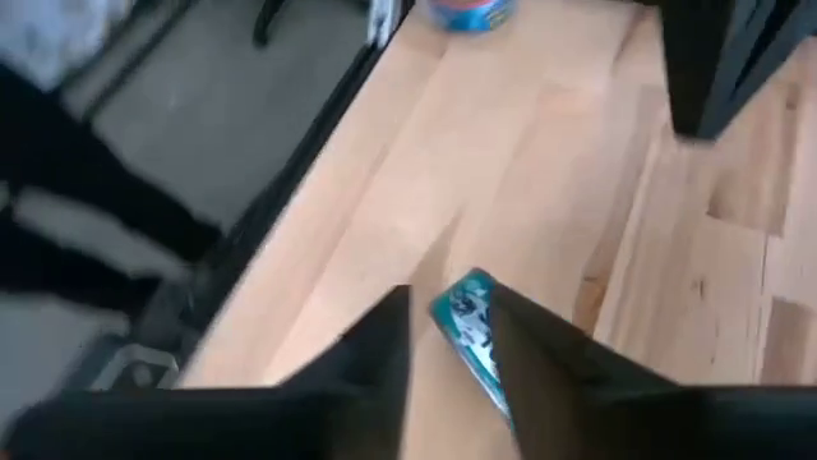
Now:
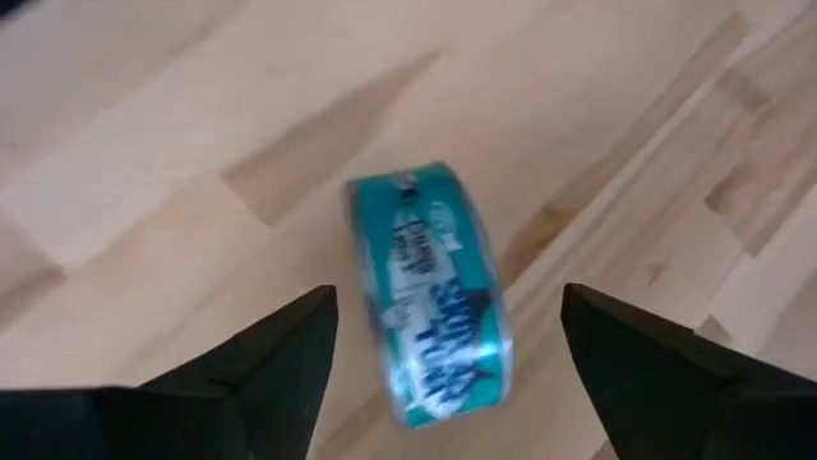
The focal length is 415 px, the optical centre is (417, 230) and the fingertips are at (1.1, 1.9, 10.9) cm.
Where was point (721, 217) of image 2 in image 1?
[729, 220]
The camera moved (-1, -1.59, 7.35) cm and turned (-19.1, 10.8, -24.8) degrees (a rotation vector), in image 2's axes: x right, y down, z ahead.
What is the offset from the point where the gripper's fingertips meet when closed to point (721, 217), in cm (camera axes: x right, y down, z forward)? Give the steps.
Match in image 1: (729, 220)
Lens distortion: small
With the camera's turn undone = (729, 220) rotated by (19.1, -10.8, 24.8) degrees = (631, 196)
Parallax in x = 631 − 721 = -90 px
Pixels from centre = 631 − 417 = 214 px
Depth = (focal length × move right − pixels from centre × move ahead) / parallax = (415 × (-1) − 214 × 7.35) / (-90) = (-415 − 1572.9) / (-90) = -1987.9 / (-90) = 22.1 cm
Right of the camera ≈ 16.5 cm
Down from the camera ≈ -0.7 cm
Offset = (right, down, depth) − fingertips = (16.5, -0.7, 22.1) − (1.1, 1.9, 10.9) = (15.4, -2.6, 11.2) cm
Is that point where the fingertips would close? no
